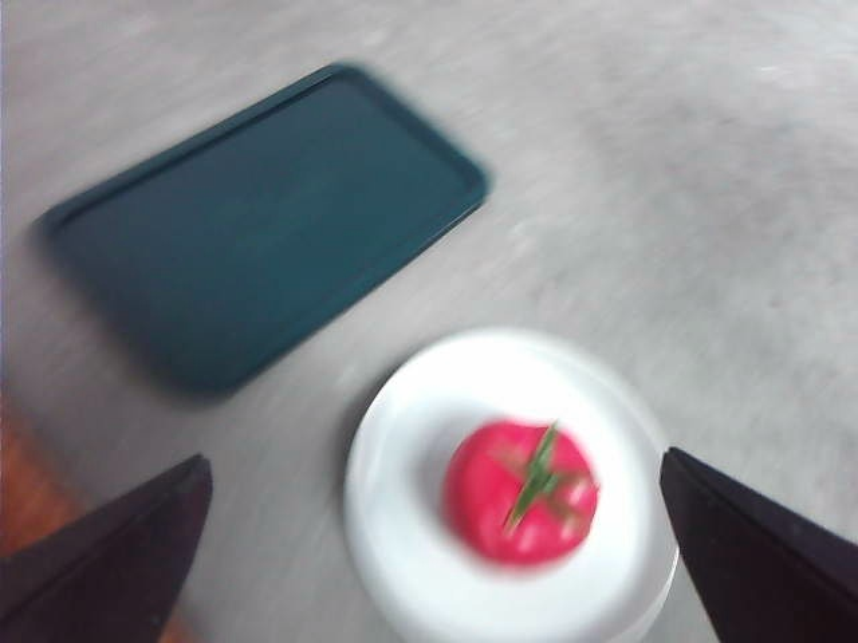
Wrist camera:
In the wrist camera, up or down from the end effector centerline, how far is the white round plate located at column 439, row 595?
Estimate: 17.1 cm down.
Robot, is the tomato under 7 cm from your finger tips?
nope
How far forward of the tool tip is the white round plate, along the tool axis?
Approx. 14.1 cm.
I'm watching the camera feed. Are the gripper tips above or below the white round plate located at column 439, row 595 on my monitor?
The gripper tips appear above the white round plate located at column 439, row 595 in the photo.
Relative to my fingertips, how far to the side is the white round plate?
Something like 0.1 cm left.
